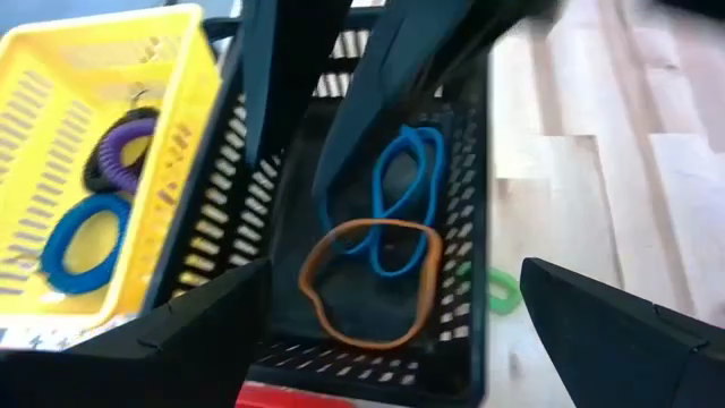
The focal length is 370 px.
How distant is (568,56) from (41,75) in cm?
42.7

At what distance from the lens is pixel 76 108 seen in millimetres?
215

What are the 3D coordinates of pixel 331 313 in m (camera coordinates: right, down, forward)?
(-0.015, 0.047, 0.163)

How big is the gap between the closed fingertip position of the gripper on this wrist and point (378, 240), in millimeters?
64

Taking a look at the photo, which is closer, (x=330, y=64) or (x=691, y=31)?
(x=330, y=64)

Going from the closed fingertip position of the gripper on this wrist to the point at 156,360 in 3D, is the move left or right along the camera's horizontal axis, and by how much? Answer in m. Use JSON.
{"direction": "left", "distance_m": 0.043}

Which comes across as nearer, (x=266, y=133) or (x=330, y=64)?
(x=266, y=133)

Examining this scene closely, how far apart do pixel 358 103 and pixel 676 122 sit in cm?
36.7

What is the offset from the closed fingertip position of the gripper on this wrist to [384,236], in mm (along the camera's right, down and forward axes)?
(-1, -5, 66)

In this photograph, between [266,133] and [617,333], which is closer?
[617,333]

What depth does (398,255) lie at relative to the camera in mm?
170

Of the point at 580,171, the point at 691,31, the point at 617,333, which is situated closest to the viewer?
the point at 617,333

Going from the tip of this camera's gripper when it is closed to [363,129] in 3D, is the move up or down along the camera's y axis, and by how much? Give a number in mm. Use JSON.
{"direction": "up", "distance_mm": 38}

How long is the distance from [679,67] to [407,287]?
1.218ft

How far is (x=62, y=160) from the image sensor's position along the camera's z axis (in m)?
0.21

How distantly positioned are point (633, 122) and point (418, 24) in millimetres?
344

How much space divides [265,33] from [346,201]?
4.09 inches

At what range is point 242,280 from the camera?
87 mm

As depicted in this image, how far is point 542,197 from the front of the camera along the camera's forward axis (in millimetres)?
313

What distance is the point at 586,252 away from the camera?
0.29 meters

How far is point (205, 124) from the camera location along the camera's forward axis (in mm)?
157

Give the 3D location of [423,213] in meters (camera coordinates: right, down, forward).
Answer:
(0.027, 0.003, 0.176)

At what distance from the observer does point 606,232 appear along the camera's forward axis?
29.2 cm

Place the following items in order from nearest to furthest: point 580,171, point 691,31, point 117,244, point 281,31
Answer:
point 281,31 < point 117,244 < point 580,171 < point 691,31

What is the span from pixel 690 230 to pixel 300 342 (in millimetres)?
310

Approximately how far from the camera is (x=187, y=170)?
0.15 metres

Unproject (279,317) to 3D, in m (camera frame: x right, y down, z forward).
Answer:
(-0.039, 0.050, 0.167)
